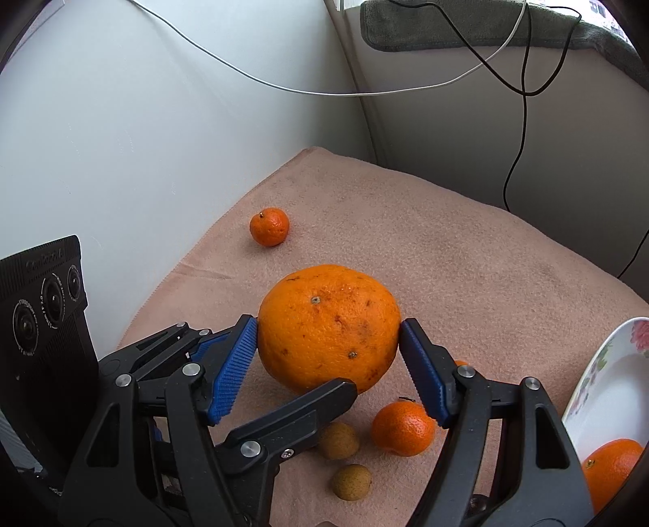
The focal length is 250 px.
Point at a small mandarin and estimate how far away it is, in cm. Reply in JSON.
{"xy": [269, 226], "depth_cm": 23.7}
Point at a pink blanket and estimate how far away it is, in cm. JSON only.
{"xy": [467, 243], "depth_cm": 18.1}
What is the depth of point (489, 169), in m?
0.28
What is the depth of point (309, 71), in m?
0.28
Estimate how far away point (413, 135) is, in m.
0.35
